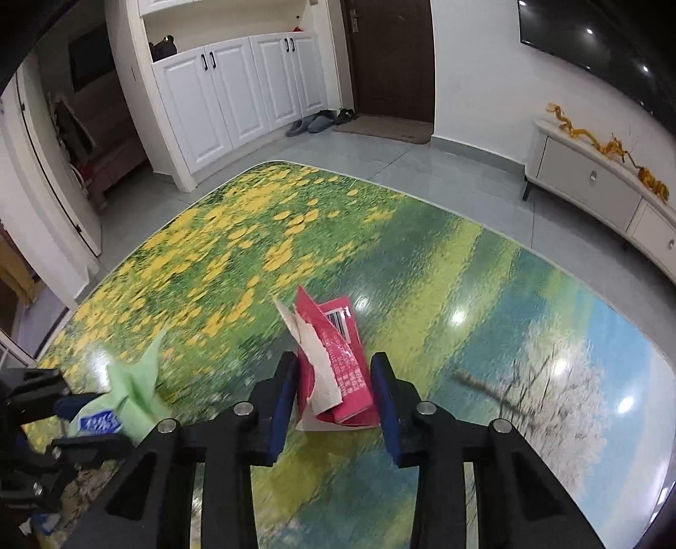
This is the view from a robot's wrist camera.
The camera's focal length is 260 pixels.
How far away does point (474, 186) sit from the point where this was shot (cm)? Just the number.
105.7
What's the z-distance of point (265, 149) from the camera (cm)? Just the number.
164.8
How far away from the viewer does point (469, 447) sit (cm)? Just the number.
6.1
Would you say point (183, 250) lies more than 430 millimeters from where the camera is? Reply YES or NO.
NO
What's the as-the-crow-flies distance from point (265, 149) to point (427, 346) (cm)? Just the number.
194.8
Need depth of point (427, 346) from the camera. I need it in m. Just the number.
0.132
